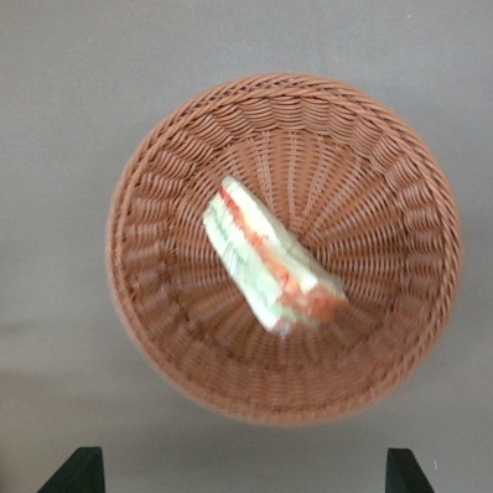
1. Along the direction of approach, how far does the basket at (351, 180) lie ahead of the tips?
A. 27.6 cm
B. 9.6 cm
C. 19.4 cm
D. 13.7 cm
A
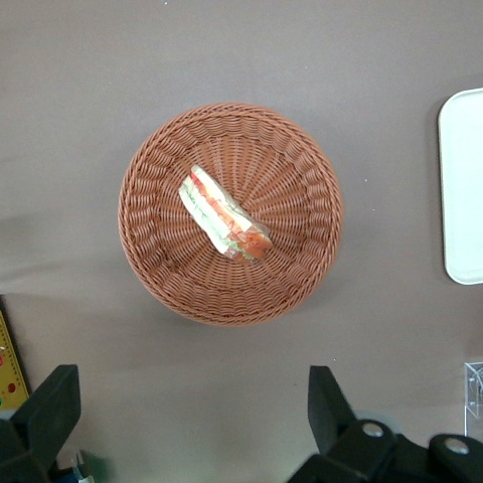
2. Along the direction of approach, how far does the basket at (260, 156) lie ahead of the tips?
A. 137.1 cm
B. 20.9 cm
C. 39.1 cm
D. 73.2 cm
C
